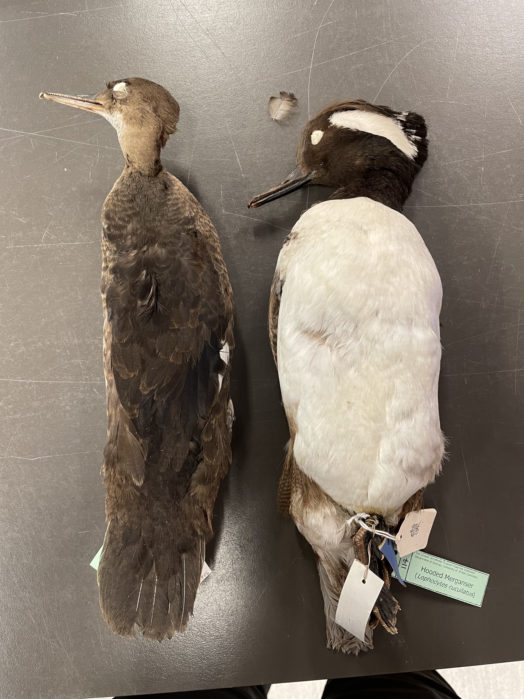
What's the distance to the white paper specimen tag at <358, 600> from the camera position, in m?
Around 0.348 m

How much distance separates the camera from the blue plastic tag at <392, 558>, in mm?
Around 352 mm

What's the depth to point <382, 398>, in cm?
Around 32.5 cm

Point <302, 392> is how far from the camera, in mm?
Around 344 mm

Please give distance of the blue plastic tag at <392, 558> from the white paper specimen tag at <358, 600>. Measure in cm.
Around 3.6 cm

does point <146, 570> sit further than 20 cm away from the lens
Yes

